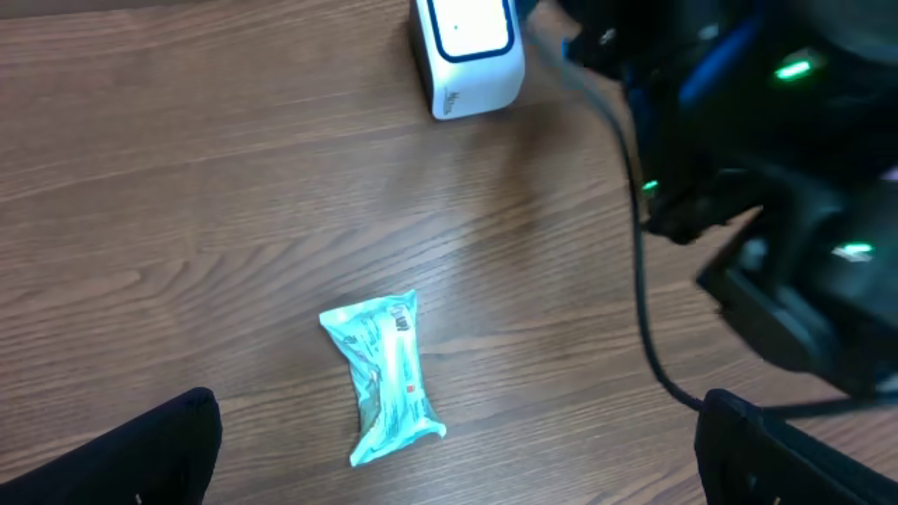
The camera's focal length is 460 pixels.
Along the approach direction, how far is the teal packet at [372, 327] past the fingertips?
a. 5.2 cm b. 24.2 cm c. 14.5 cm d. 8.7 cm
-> b. 24.2 cm
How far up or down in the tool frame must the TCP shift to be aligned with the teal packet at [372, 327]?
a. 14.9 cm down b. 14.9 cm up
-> a. 14.9 cm down
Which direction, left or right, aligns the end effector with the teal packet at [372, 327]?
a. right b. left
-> b. left
